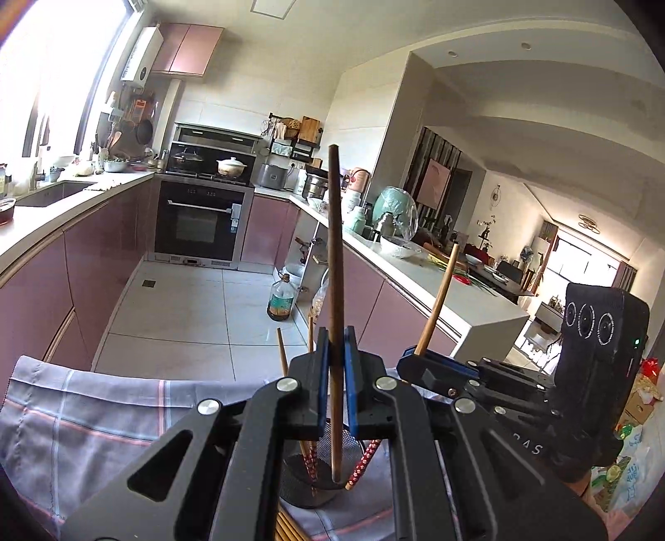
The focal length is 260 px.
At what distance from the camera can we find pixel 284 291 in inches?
68.47

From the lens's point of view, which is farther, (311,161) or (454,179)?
(454,179)

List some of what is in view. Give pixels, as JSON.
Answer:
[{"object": "dark wooden chopstick", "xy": [335, 266]}]

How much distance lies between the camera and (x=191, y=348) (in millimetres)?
1242

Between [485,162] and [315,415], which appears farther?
[485,162]

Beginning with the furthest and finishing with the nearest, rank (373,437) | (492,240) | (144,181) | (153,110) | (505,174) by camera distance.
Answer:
(492,240)
(505,174)
(153,110)
(144,181)
(373,437)

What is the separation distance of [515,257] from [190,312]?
6.543 m

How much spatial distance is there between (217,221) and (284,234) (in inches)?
24.18

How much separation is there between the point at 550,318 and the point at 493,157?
9.621 ft

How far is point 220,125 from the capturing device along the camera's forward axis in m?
2.057

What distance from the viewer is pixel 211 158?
1.991 meters

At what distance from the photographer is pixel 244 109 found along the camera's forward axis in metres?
2.078

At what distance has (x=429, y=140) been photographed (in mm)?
3177

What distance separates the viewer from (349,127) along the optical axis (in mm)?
2012

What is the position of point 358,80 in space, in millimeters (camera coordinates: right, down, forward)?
(225, -1785, 1940)

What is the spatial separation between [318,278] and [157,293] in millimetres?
1203

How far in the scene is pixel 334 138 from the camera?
7.347ft

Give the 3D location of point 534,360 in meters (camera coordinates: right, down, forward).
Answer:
(3.435, 1.563, 3.201)
